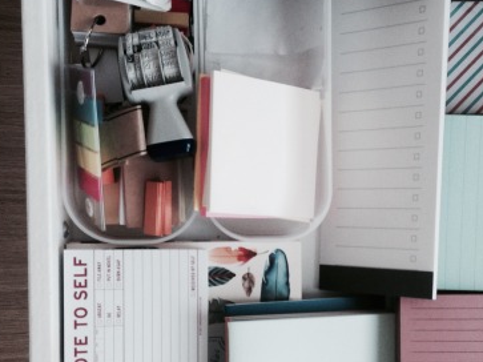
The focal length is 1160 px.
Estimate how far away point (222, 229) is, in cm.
67.3
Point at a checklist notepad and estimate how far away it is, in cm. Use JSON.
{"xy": [386, 133], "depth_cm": 65.9}
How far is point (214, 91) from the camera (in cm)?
62.8
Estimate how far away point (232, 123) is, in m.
0.636
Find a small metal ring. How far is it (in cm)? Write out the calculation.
Pixel: (85, 44)
Opposite edges: (85, 67), (97, 15)
Apparent span = √((97 - 85)² + (67 - 15)²) = 53 px
Actual span ≈ 3.0 cm
Distance from the camera = focal length × actual span / apparent span = 1160 × 3.0 / 53 = 65.7 cm
